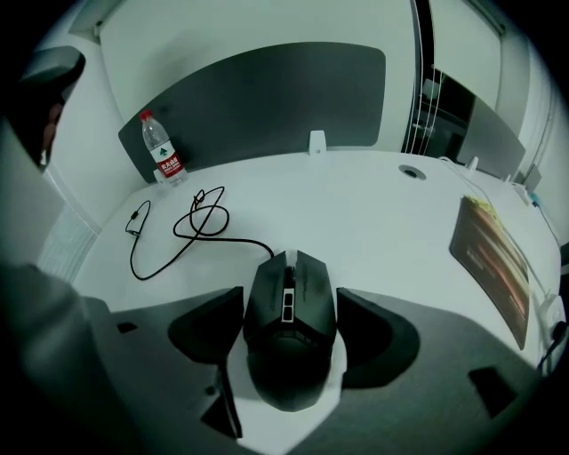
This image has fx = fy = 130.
**how far the mouse at x=288, y=342 from the desk at x=373, y=221
Give it in centimetres. Just the number.**
16.0

**the depth at the mouse at x=288, y=342 in centimetres? Just the number.**
7.0

**How much distance separates the camera from the desk at x=373, y=221 in centimetres? Just the number.**
15.3

**Find the depth of pixel x=286, y=112. Give it in centimetres. Just the number.**
24.1

**the depth at pixel x=254, y=243 in centimetres? Just the number.**
15.5

**Pixel x=308, y=214 closer than pixel x=193, y=131? Reply YES or NO.**
YES

**Range to pixel x=209, y=212 in centimetres? Just the number.**
19.3

**Is pixel x=209, y=227 less than 7.4 cm out from the lens? Reply YES or NO.**
NO

